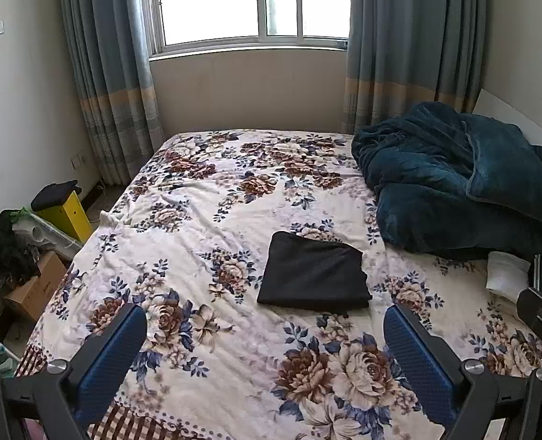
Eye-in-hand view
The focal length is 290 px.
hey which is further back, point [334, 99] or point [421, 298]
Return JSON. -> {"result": "point [334, 99]"}
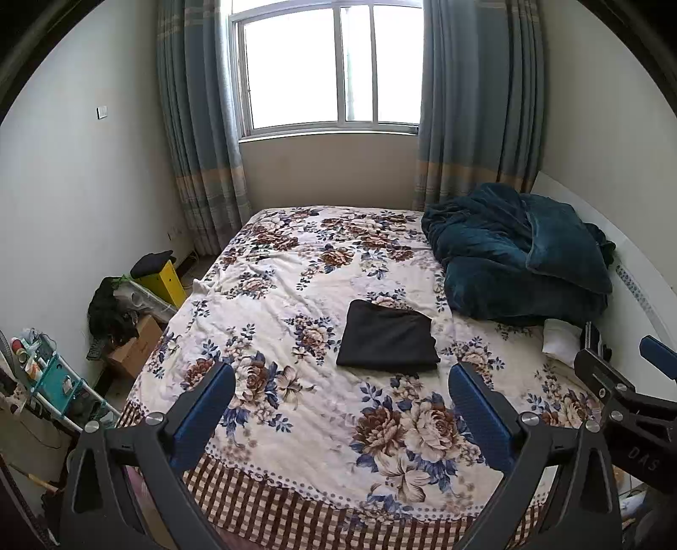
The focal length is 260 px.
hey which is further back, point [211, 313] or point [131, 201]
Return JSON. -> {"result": "point [131, 201]"}
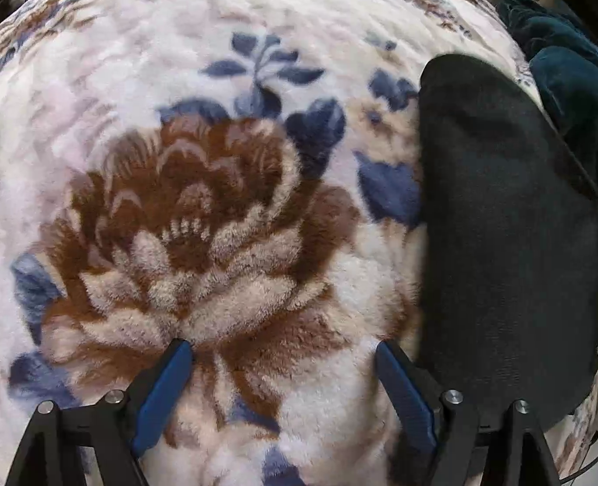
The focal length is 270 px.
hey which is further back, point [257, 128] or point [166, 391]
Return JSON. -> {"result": "point [257, 128]"}
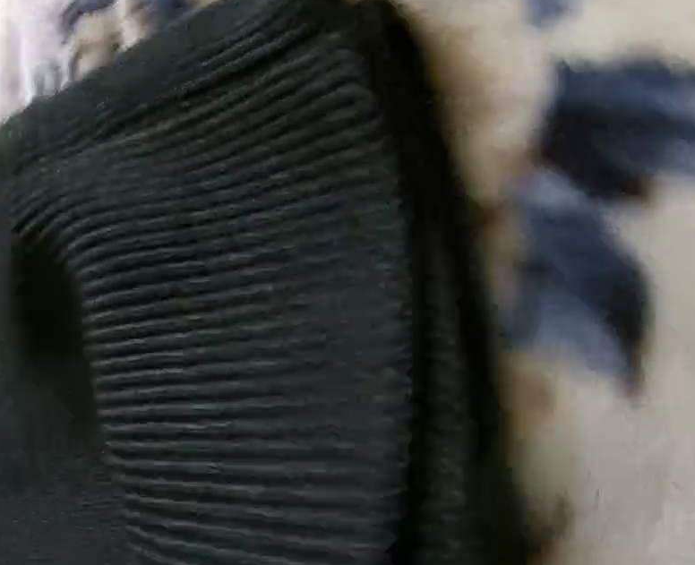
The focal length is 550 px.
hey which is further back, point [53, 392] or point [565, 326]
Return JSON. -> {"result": "point [53, 392]"}
